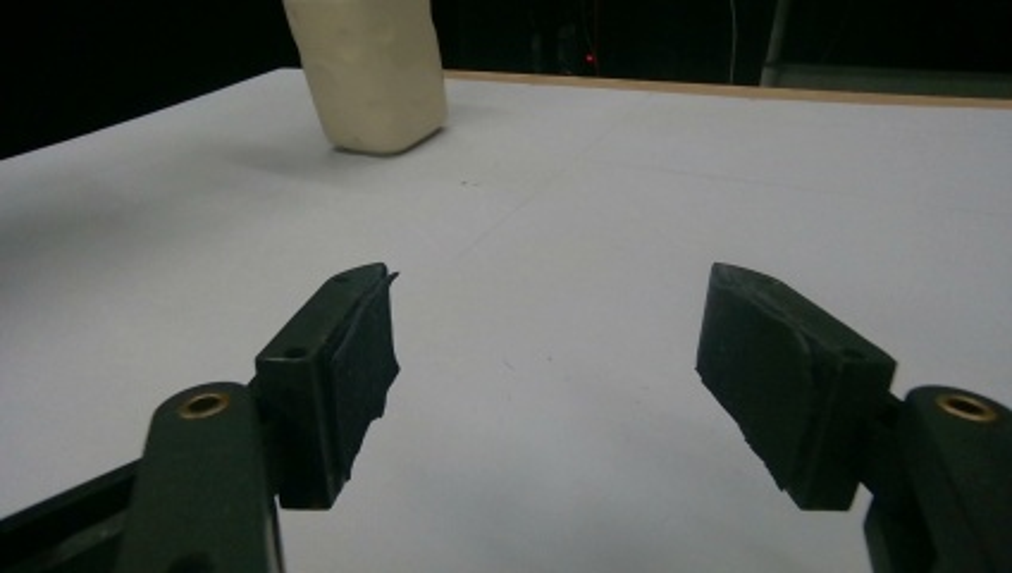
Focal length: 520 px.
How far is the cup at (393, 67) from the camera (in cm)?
37.1
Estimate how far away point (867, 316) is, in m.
0.20
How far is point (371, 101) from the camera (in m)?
0.35
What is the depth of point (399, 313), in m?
0.23
